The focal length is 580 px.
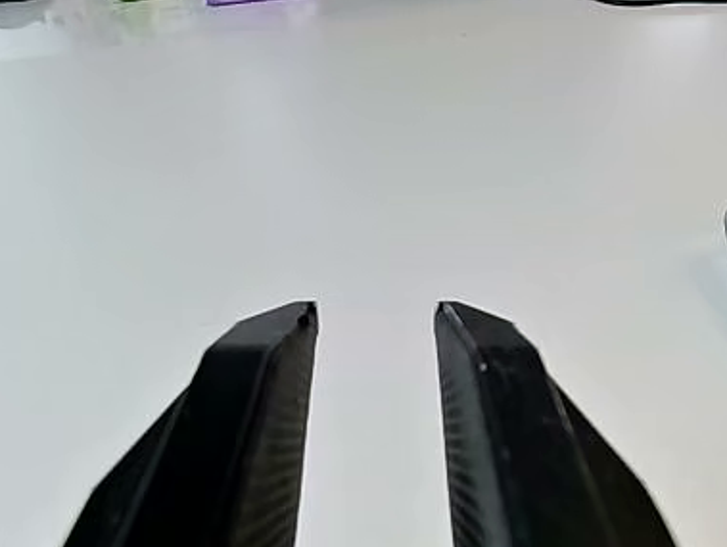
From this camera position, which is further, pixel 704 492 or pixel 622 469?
pixel 704 492

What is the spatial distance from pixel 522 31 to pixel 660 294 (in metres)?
0.307

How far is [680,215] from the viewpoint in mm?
240

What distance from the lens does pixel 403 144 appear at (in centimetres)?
32.5

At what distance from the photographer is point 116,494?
0.061m

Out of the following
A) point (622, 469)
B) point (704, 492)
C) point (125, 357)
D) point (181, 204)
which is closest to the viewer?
point (622, 469)

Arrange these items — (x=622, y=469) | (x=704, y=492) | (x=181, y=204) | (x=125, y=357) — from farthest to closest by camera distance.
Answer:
(x=181, y=204) → (x=125, y=357) → (x=704, y=492) → (x=622, y=469)

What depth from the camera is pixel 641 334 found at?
19.0 cm

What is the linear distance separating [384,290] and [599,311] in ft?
0.268

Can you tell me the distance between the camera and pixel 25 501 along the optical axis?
0.571 ft

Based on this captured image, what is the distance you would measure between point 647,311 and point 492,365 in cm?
15.1

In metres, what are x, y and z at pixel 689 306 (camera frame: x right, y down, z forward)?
(0.114, 0.011, 0.197)

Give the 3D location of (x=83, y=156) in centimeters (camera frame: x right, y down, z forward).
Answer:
(-16.4, -6.9, 35.4)

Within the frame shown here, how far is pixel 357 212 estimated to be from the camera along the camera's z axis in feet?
0.915

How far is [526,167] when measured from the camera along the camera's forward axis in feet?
0.949

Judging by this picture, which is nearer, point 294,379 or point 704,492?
point 294,379

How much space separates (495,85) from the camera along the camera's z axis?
0.370 m

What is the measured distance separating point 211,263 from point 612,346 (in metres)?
0.168

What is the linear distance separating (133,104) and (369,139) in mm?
181

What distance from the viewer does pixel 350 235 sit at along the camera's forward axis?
266 millimetres

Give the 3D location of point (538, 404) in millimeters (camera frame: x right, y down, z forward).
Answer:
(20, 15, 66)

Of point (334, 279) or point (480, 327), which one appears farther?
point (334, 279)

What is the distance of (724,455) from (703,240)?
0.101 meters
